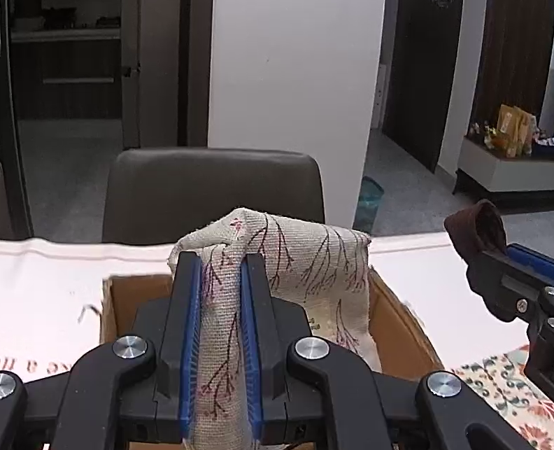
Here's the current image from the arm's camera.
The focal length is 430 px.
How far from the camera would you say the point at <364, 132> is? ~1.52 m
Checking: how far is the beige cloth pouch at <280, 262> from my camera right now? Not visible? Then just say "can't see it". ~0.13 m
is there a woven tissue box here No
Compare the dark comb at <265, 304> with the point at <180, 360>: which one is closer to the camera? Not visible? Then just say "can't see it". can't see it
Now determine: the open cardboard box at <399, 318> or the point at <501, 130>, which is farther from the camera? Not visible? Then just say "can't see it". The point at <501, 130>
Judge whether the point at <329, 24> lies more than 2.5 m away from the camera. No
